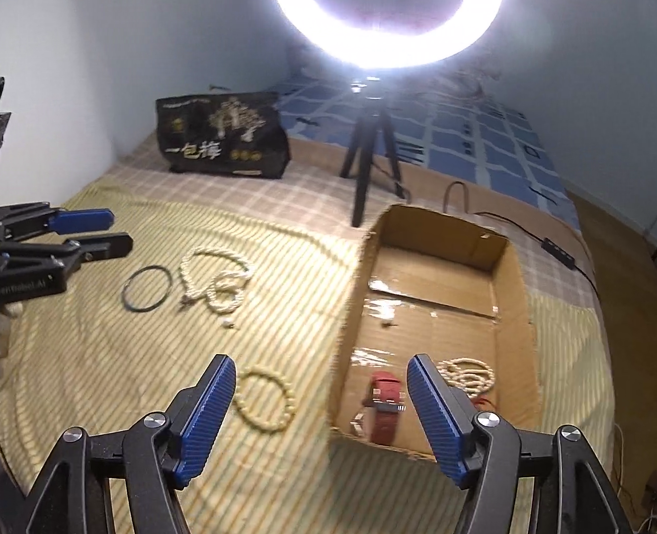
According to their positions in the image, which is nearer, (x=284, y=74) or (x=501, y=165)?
(x=501, y=165)

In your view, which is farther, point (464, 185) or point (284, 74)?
point (284, 74)

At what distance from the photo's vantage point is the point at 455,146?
2.253 feet

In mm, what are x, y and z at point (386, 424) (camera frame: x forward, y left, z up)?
(186, -40, -107)

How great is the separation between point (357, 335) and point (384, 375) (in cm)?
7.9

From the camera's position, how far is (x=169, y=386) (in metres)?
0.250

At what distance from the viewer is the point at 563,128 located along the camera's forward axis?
1117mm

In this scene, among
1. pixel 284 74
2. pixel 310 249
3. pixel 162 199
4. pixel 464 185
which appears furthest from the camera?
pixel 284 74

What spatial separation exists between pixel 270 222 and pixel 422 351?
0.844 ft

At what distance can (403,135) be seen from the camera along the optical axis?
0.694m

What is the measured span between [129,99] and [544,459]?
796 millimetres

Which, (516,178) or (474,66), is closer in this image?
(516,178)

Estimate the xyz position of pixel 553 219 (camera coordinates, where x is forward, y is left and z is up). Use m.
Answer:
(0.487, -0.451, 0.101)

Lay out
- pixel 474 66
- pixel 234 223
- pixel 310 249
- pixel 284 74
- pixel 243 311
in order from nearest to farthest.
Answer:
pixel 243 311 → pixel 310 249 → pixel 234 223 → pixel 474 66 → pixel 284 74

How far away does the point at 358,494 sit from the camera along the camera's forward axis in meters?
0.198

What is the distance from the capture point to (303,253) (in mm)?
370

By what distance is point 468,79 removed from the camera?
0.833 metres

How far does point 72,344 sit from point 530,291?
0.590m

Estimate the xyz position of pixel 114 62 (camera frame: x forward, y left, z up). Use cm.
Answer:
(41.1, 44.0, 43.4)

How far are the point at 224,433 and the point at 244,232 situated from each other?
25.4cm

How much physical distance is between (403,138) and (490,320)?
0.515m

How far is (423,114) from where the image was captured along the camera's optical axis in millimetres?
827

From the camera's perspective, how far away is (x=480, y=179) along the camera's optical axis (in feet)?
1.873
